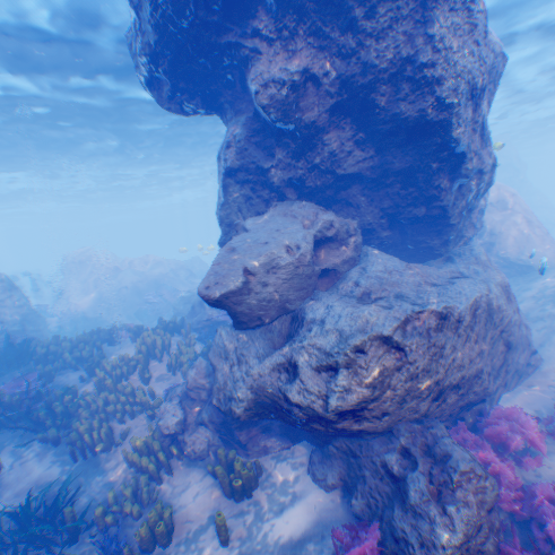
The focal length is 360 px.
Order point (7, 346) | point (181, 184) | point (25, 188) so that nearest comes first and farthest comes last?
1. point (7, 346)
2. point (25, 188)
3. point (181, 184)

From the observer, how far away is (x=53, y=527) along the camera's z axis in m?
7.08

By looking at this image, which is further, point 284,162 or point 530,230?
point 530,230

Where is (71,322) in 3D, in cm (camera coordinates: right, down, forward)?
(-1272, 276, 2368)

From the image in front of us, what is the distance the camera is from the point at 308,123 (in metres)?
7.44

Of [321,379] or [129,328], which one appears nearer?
[321,379]

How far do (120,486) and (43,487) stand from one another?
1773 mm

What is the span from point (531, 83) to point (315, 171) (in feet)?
82.5

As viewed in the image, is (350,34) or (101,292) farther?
(101,292)

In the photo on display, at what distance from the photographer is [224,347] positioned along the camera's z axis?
23.9 ft

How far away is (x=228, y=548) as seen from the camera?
608cm

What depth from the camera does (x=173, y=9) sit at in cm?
676

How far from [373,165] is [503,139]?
4225 cm

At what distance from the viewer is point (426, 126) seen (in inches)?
273

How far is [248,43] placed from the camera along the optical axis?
7.16 metres

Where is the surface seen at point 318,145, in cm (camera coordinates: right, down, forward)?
(93, -294, 786)

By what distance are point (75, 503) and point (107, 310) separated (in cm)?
1689

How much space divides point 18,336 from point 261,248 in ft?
40.6

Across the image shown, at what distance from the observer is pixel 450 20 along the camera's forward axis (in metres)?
6.35

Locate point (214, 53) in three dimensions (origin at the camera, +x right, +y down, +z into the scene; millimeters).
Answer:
(-1318, -4779, 7637)

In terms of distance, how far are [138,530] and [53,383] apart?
660 cm

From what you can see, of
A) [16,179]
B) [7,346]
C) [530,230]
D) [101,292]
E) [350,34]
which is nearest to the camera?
[350,34]

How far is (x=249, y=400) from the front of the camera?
640cm
